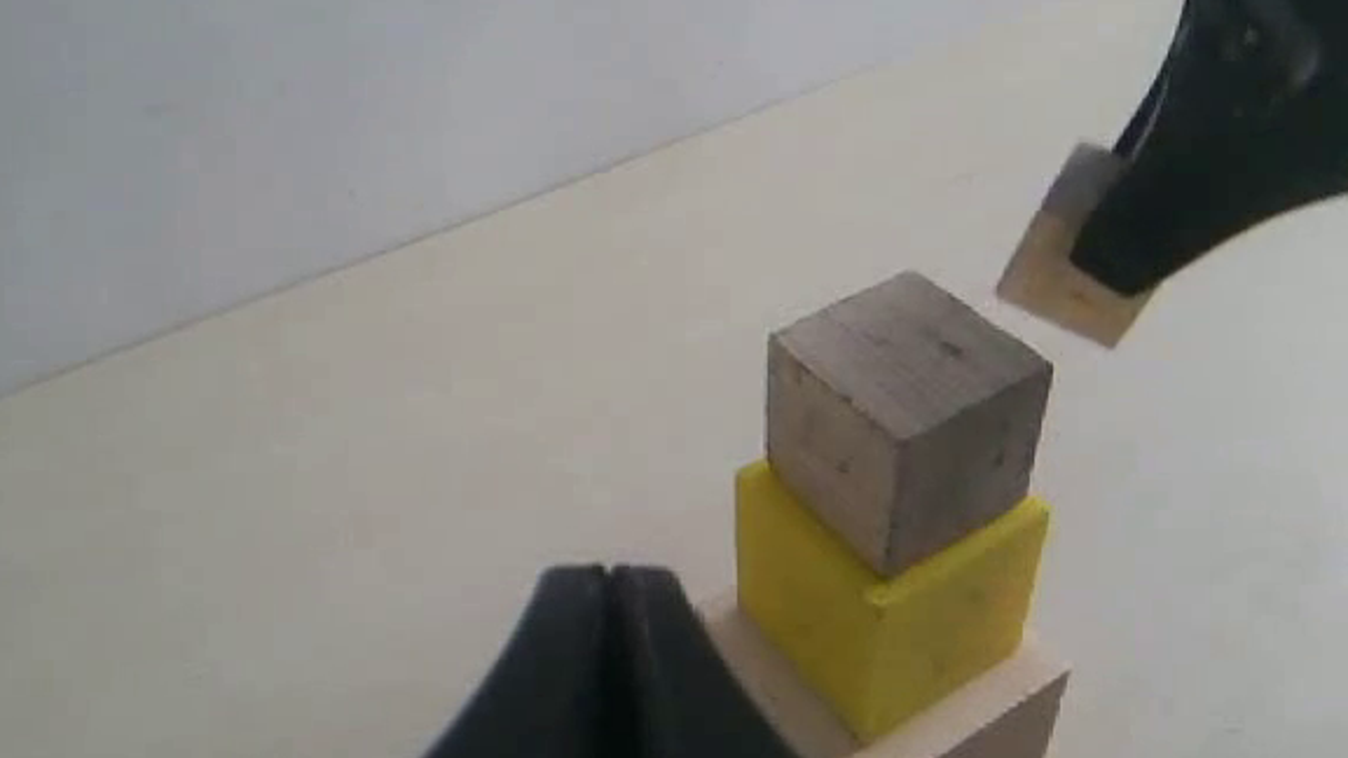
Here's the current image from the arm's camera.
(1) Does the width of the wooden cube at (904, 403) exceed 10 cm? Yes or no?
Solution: no
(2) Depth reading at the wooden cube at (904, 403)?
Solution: The distance between the lens and the wooden cube at (904, 403) is 27.4 cm.
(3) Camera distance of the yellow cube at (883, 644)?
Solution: The image puts the yellow cube at (883, 644) at a depth of 30.1 cm.
